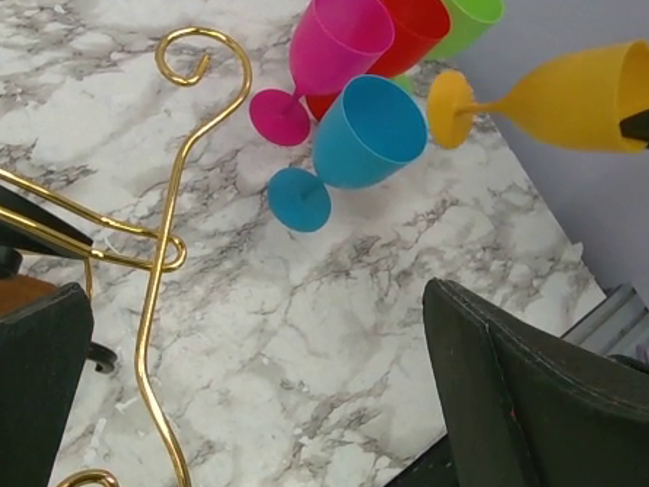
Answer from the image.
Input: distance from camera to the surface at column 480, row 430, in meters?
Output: 0.113
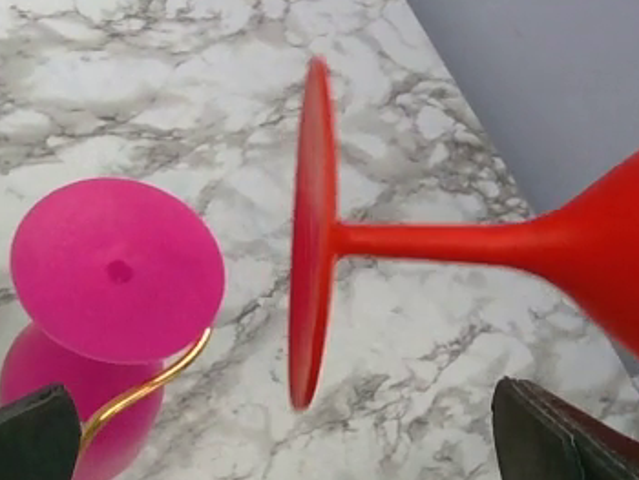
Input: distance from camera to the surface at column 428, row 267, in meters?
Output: 0.704
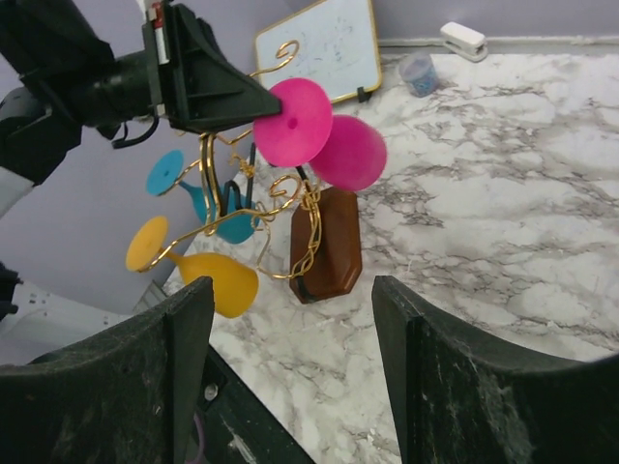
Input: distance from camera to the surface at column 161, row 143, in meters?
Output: 0.835
